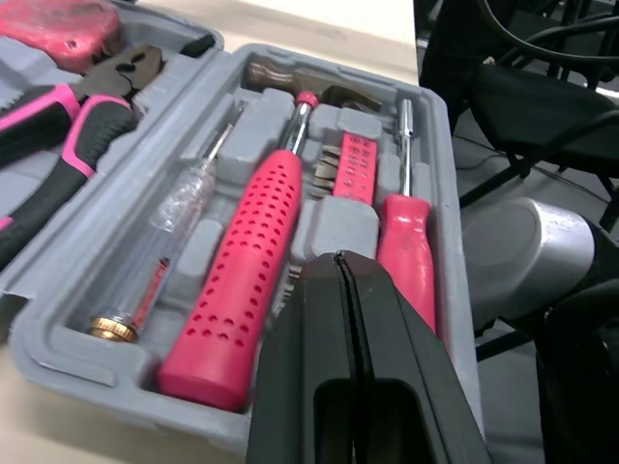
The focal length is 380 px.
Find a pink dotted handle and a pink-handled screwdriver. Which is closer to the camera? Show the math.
Pink dotted handle: pixel (207, 367), depth ≈ 8.9 cm
Pink-handled screwdriver: pixel (404, 253), depth ≈ 12.9 cm
Comparison: 8.9 < 12.9
Answer: pink dotted handle
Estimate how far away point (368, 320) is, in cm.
6.4
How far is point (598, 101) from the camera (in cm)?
94.4
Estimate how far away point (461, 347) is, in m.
0.109
